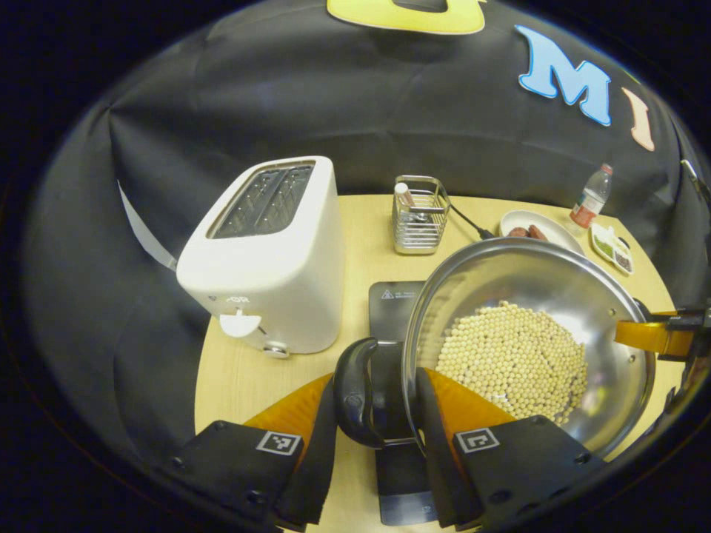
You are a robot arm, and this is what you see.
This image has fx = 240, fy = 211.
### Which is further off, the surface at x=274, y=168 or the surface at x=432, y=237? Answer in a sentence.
In terms of distance to the camera, between the surface at x=274, y=168 and the surface at x=432, y=237 the larger belongs to the surface at x=432, y=237.

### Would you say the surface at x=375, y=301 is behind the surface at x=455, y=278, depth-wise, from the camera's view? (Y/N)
Y.

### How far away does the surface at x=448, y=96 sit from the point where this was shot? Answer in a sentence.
The distance from the camera to the surface at x=448, y=96 is 303 millimetres.

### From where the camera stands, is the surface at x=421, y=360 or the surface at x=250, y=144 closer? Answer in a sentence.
Comparing how far the surface at x=421, y=360 and the surface at x=250, y=144 are from the camera, the nearer is the surface at x=421, y=360.

